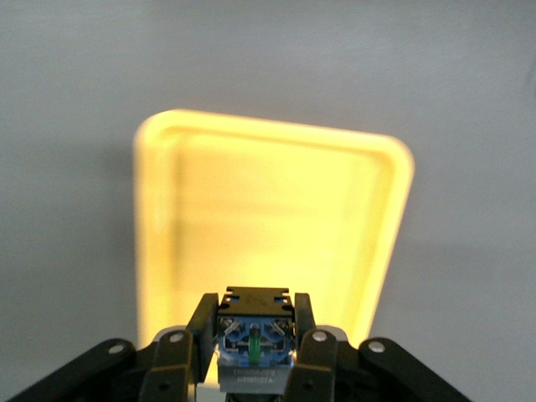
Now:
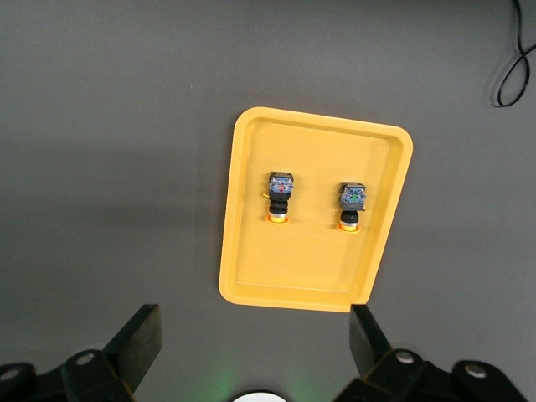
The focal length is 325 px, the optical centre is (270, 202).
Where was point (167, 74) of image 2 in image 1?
[49, 66]
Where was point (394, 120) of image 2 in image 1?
[386, 127]
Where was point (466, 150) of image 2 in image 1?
[498, 171]
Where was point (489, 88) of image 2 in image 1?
[533, 77]
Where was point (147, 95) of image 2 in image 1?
[25, 95]
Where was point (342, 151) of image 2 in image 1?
[308, 173]
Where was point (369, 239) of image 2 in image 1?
[354, 297]
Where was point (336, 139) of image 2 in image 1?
[297, 156]
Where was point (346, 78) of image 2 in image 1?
[307, 65]
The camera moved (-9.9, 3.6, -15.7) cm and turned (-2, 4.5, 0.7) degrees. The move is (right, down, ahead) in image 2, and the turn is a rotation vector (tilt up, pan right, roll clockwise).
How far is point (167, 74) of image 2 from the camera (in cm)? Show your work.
In image 1: (49, 66)
Lens distortion: small
Without the rotation = (49, 66) rotated by (2, -4.5, -0.7) degrees = (4, 47)
Disparity in x = 4 - 167 = -163 px
Pixels from centre = 4 - 270 = -266 px
Depth = (focal length · move right - pixels from centre · move ahead) / disparity = (325 · (-9.9) - (-266) · (-15.7)) / (-163) = (-3217.5 - 4176.2) / (-163) = -7393.7 / (-163) = 45.4 cm
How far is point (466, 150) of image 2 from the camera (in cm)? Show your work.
In image 1: (498, 171)
Lens distortion: small
Without the rotation = (498, 171) rotated by (2, -4.5, -0.7) degrees = (462, 159)
Disparity in y = 159 - 150 = 9 px, too small to triangulate
Depth ≈ 51.4 cm
